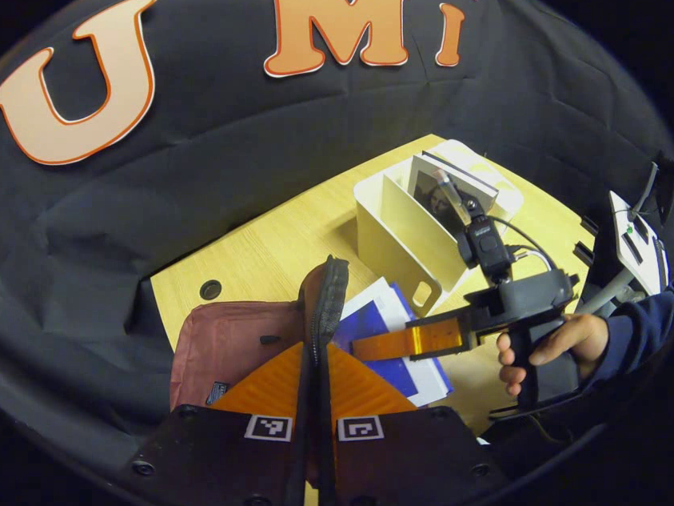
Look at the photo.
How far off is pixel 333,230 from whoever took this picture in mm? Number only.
624
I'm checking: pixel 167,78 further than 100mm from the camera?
yes
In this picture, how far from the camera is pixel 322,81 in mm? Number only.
393
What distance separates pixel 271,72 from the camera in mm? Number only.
316
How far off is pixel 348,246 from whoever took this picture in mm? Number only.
595
